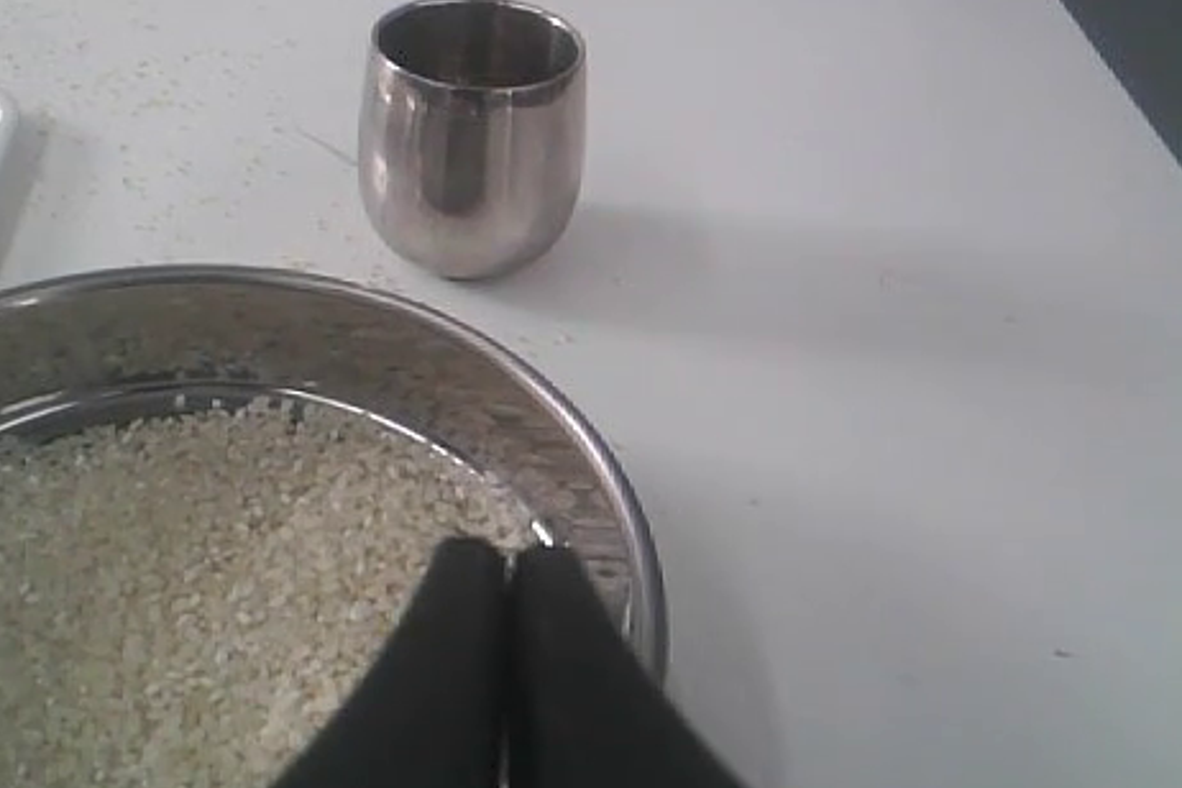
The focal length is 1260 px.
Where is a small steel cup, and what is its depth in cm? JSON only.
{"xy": [428, 162], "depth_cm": 38.9}
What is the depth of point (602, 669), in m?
0.091
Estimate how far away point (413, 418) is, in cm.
34.6
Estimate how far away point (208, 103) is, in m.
0.513
